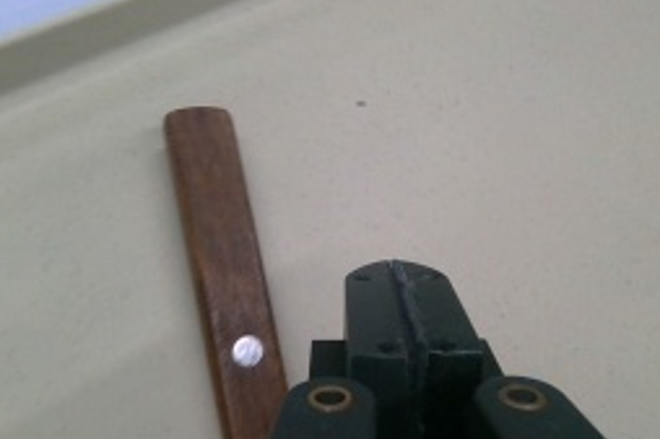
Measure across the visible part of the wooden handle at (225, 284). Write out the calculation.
Physical size ~ 1.4 cm
Endpoints: (196, 290), (262, 277)
Size in pixels = sqrt((262 - 196)**2 + (290 - 277)**2) = 67 px
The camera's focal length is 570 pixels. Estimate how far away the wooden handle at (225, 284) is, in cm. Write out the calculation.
Distance = focal length * physical size / size in pixels = 570 * 1.4 / 67 = 11.9 cm
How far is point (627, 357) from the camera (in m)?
0.15
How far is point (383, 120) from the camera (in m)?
0.16
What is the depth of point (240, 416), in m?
0.11
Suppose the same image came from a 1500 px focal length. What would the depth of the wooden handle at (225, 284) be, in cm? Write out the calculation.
Distance = focal length * physical size / size in pixels = 1500 * 1.4 / 67 = 31.3 cm
